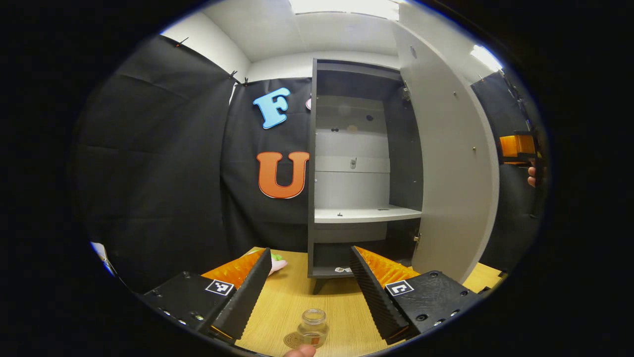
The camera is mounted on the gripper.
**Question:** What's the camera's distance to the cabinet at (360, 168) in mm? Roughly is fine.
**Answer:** 649 mm

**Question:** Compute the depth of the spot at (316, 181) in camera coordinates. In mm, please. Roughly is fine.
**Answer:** 649 mm

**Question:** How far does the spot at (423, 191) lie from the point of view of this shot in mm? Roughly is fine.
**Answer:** 404 mm

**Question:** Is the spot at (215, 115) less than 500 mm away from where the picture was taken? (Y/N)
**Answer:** N

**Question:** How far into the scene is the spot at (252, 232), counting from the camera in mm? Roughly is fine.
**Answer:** 847 mm

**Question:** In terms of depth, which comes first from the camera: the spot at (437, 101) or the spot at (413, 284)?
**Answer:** the spot at (413, 284)

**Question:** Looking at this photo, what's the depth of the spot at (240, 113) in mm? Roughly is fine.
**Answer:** 844 mm

